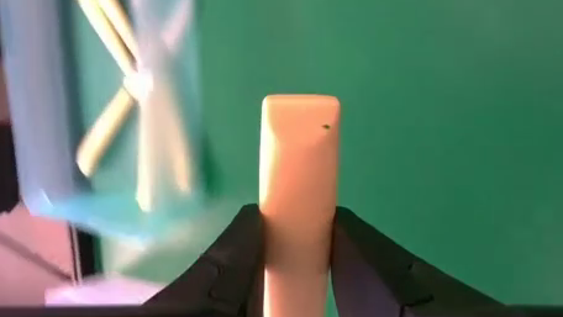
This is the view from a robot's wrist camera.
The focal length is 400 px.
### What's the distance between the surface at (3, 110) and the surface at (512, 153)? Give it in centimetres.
Around 262.2 centimetres

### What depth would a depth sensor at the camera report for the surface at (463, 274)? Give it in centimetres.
Around 23.7 centimetres

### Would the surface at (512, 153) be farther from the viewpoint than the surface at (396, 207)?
No

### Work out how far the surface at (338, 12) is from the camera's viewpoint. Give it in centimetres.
Around 25.0 centimetres

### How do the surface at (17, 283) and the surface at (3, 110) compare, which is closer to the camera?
The surface at (3, 110)

